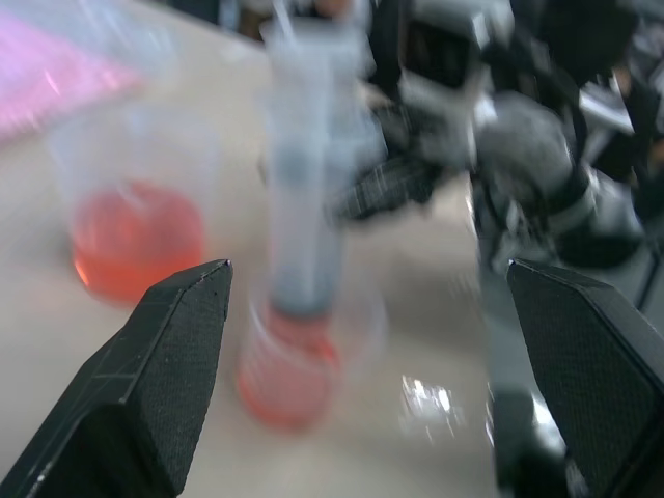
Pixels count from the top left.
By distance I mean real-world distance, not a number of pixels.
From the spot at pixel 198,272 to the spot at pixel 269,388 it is 15.7 cm.
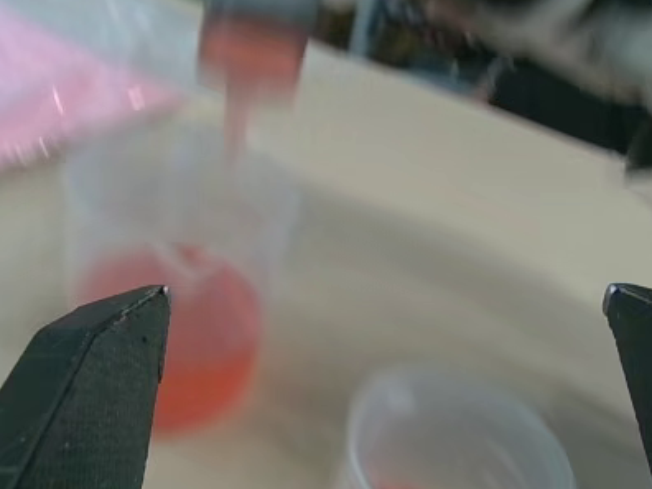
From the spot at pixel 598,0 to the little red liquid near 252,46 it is 13.1 cm.
